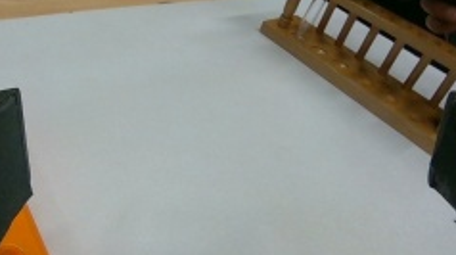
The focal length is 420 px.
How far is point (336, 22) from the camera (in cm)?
58.7
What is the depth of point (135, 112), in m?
0.332
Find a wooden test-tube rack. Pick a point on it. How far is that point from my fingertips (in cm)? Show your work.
Where the fingertips would meet: pixel (225, 118), depth ≈ 11.4 cm
Wooden test-tube rack: pixel (410, 112), depth ≈ 40.8 cm
Forward = object depth - fingertip depth = 40.8 - 11.4 = 29.4 cm
Right of the fingertips ≈ 20.8 cm
Down from the fingertips ≈ 1.4 cm
Total distance = √(forward² + right² + down²) = √(29.4² + 20.8² + 1.4²) = 36.0 cm
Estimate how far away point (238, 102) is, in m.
0.377
